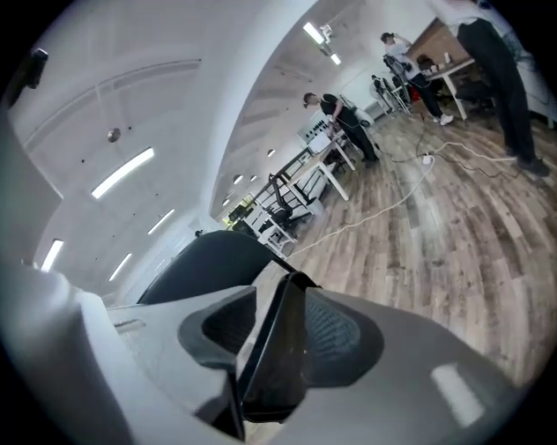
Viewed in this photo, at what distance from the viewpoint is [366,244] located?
1082 mm

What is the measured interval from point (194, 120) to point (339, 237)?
12.250 feet

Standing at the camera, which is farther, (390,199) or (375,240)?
(390,199)

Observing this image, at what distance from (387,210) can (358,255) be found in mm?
588

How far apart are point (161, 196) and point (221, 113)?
14.057 feet

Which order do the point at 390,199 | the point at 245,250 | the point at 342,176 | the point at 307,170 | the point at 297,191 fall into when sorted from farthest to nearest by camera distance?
1. the point at 342,176
2. the point at 297,191
3. the point at 307,170
4. the point at 390,199
5. the point at 245,250

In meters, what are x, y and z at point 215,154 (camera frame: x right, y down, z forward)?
(-1.534, -1.651, 2.830)

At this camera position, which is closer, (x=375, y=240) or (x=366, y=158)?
(x=375, y=240)

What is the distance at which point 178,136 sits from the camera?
106.20 inches

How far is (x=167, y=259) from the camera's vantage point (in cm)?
435.1

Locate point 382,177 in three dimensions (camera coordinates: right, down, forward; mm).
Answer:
(1500, -653, 1566)

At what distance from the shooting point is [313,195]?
2.948 metres

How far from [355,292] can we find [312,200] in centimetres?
172.4

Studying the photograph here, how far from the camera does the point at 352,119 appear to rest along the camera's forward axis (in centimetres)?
172.5

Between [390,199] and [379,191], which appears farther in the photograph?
[379,191]

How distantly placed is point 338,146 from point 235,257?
9.637ft

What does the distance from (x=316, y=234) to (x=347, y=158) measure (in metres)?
1.860

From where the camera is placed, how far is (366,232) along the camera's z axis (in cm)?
118.3

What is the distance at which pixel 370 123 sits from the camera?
1.741m

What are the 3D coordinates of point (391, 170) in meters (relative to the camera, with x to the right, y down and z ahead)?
(1.620, -0.747, 1.469)

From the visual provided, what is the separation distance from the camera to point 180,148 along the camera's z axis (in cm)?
315.8

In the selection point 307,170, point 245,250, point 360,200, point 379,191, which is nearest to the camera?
point 245,250

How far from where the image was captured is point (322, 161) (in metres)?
1.733
